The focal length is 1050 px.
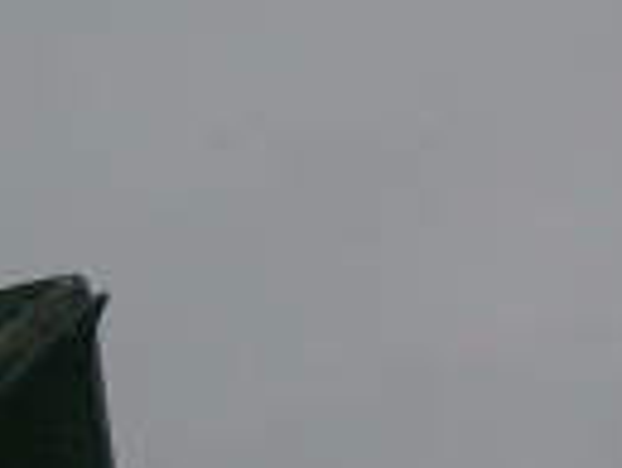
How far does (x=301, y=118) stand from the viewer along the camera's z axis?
1.097ft

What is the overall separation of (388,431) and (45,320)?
15.4 cm

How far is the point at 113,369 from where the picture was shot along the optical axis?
254 mm

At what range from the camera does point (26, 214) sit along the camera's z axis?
0.998ft

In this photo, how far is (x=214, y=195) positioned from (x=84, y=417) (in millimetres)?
218

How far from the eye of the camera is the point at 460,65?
35.4cm

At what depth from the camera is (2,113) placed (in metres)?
0.347

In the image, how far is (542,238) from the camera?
0.916ft

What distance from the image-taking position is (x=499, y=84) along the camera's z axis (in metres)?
0.343

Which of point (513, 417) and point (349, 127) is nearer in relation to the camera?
point (513, 417)

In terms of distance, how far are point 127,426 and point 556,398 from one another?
9.5 centimetres

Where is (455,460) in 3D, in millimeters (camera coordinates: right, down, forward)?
(31, 49, 223)

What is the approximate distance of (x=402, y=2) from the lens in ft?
1.291

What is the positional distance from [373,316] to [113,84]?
0.461ft

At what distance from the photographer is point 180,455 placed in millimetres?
231

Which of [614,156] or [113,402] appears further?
[614,156]

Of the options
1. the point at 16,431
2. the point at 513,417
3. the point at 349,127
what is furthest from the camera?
the point at 349,127

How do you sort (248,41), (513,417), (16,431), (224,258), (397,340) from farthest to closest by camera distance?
1. (248,41)
2. (224,258)
3. (397,340)
4. (513,417)
5. (16,431)

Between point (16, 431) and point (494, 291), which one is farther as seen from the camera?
point (494, 291)

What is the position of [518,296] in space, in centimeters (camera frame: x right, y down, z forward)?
(5.3, 1.6, 26.2)

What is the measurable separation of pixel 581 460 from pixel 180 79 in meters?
0.197

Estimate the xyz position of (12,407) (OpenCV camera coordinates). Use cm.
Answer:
(-2.0, 1.2, 7.8)

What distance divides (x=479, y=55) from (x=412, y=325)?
0.135m
